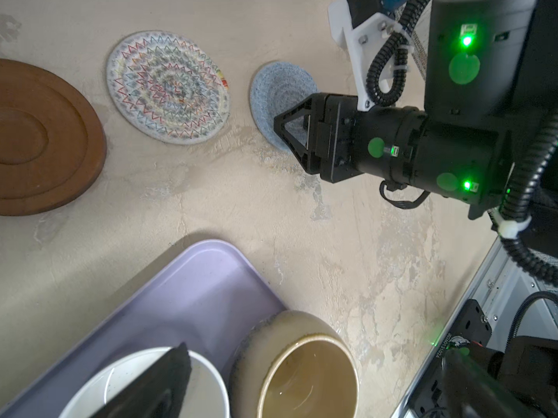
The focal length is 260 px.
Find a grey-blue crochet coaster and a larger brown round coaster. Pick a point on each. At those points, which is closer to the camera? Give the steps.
Grey-blue crochet coaster: at (284, 84), depth ≈ 31.5 cm
Larger brown round coaster: at (30, 134), depth ≈ 20.0 cm
Depths: 20.0 < 31.5
Closer: larger brown round coaster
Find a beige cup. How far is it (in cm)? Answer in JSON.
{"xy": [292, 380], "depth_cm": 24.6}
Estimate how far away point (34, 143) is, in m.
0.20
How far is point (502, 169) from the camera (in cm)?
16.3
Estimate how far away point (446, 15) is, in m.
0.14
